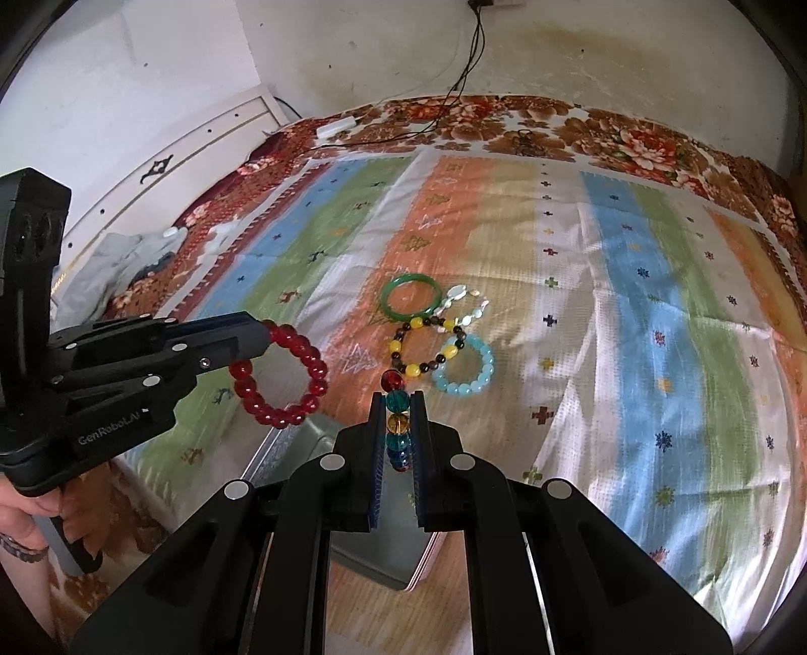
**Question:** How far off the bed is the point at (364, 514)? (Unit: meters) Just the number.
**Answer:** 0.184

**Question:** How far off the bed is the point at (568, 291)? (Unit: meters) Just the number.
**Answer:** 0.000

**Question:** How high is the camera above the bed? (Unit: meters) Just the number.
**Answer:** 0.259

